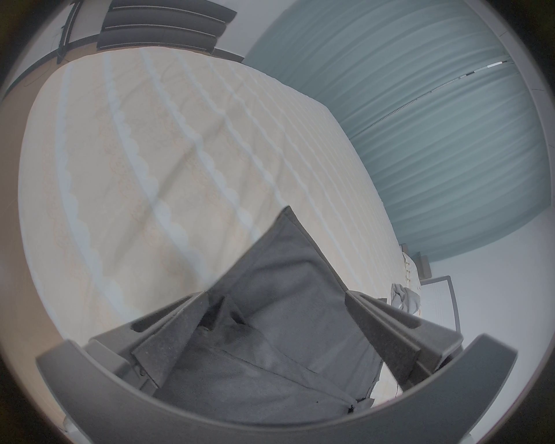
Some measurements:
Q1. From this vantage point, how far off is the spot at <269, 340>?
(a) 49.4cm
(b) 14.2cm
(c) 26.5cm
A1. b

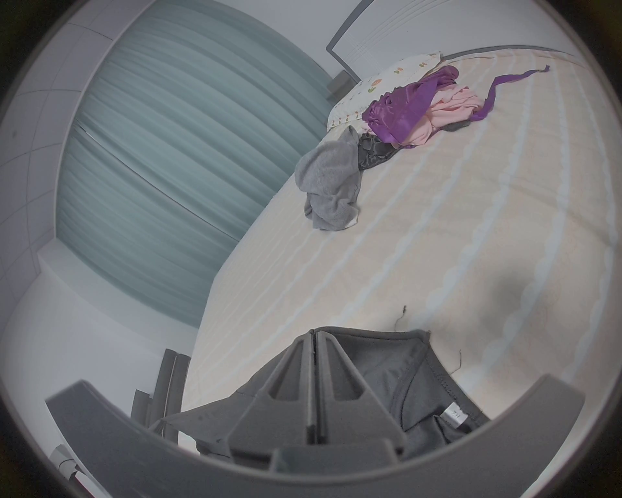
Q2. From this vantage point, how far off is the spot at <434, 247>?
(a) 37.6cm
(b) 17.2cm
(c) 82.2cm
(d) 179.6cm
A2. b

